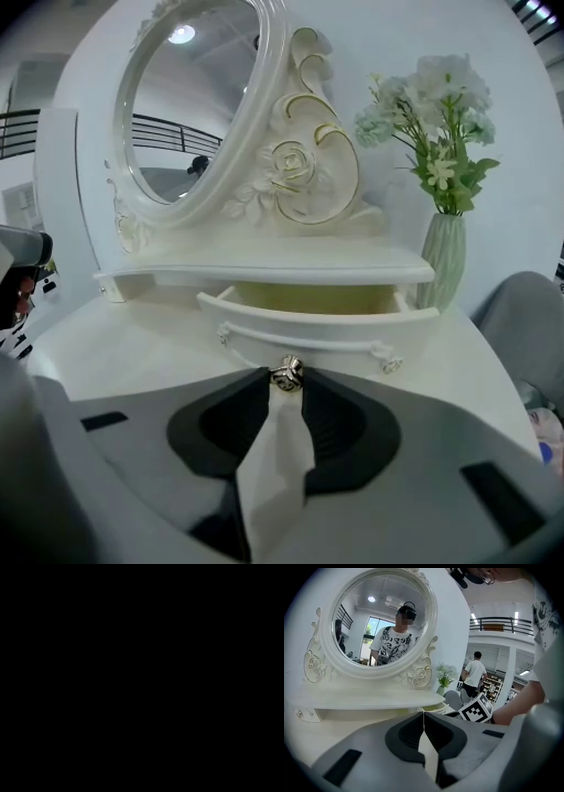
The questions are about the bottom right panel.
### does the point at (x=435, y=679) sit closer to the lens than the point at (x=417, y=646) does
No.

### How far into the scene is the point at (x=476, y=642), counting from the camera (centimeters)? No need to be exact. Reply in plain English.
The point at (x=476, y=642) sits about 206 cm away.

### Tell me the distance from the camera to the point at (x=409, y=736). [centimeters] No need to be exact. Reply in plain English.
Roughly 7 cm from the viewpoint.

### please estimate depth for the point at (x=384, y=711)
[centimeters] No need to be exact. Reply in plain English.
25 cm or so.

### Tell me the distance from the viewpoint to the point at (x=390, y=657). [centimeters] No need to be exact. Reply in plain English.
Approximately 27 cm.

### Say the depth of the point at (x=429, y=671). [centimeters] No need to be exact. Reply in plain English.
Looks like 39 cm.

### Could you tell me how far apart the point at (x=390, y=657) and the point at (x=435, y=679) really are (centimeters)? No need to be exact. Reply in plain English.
30 cm or so.

